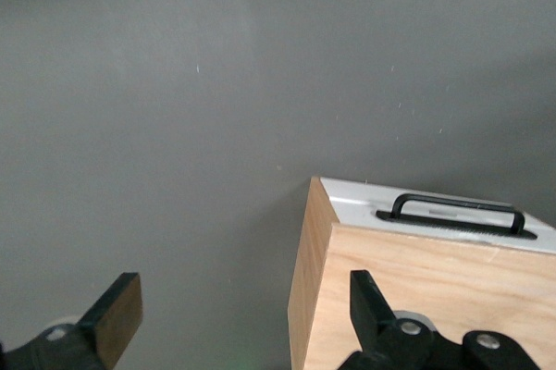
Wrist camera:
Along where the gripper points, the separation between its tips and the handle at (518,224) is 28.6 cm.
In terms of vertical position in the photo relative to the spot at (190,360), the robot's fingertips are further up.
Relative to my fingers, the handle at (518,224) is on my right.
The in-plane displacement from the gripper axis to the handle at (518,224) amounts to 32.7 cm to the right and 4.6 cm down.
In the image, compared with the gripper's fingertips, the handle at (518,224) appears higher.
